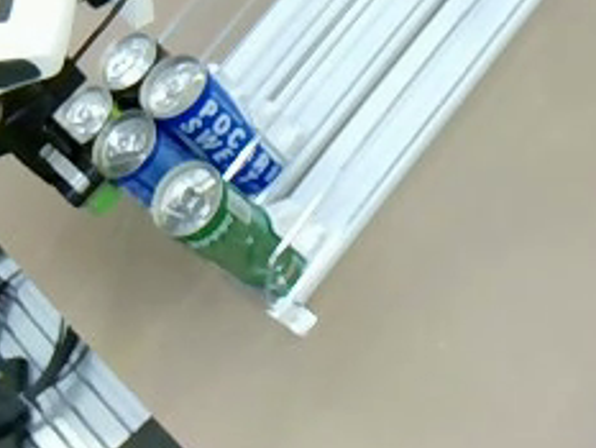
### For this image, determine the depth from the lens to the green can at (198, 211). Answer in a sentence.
The green can at (198, 211) appears at a camera distance of 0.582 m.

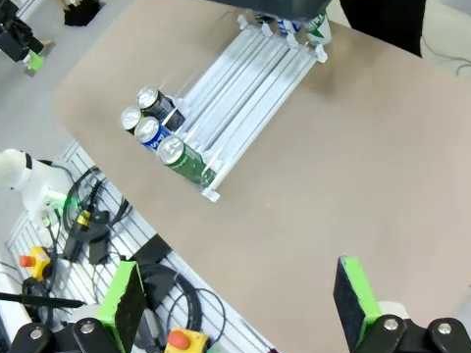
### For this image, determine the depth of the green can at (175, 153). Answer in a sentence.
The green can at (175, 153) appears at a camera distance of 0.582 m.

